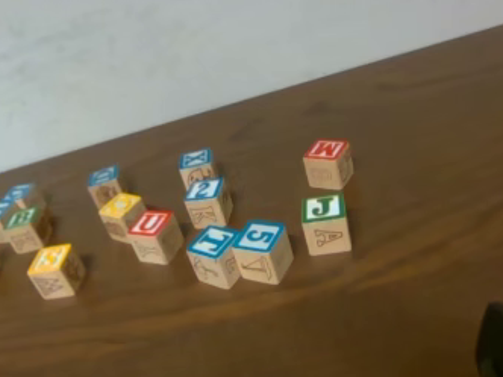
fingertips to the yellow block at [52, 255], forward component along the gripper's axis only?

approx. 26 cm

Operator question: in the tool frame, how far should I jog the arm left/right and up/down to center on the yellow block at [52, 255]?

left: 14 cm / down: 15 cm

